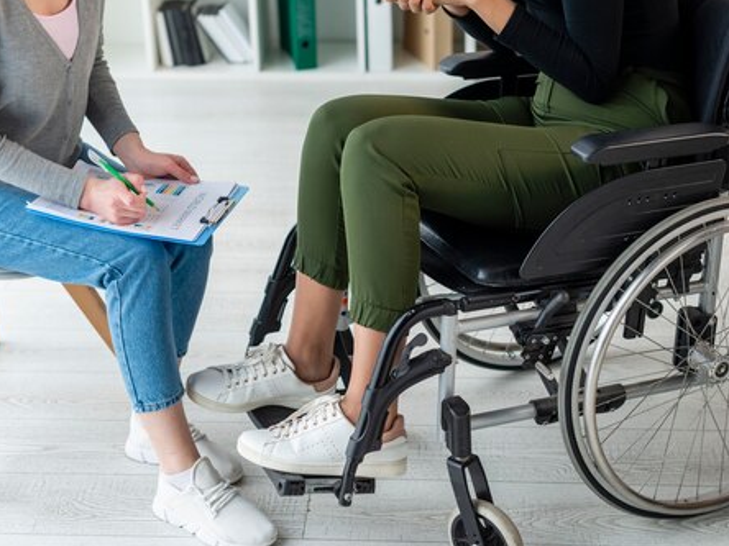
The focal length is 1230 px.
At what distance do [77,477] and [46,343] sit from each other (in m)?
0.47

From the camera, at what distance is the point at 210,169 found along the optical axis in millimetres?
3115

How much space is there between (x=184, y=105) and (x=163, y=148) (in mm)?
370

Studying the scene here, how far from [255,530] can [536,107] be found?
74 cm

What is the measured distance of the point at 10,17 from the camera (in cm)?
163

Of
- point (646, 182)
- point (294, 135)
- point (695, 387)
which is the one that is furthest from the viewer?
point (294, 135)

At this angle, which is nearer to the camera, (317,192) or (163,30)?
(317,192)

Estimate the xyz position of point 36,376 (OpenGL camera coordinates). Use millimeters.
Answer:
(-584, -184, -2203)

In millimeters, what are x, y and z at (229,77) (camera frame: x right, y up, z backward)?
(-421, 607, -3835)

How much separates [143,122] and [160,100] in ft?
0.67

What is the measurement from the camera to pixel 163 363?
5.55ft

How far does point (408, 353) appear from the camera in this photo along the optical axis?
1590 millimetres

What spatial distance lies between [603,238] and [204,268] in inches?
24.1

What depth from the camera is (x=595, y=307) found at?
1.56 m

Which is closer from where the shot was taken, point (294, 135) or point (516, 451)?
point (516, 451)

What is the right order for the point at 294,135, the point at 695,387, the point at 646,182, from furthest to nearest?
1. the point at 294,135
2. the point at 695,387
3. the point at 646,182

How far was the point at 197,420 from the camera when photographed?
80.8 inches

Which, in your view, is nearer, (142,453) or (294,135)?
(142,453)

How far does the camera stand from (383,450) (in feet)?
5.62

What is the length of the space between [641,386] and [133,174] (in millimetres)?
779

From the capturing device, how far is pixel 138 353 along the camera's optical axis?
168 cm

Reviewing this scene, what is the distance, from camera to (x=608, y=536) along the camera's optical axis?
176 centimetres

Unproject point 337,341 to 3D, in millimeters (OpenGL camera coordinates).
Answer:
(-42, -108, -1935)
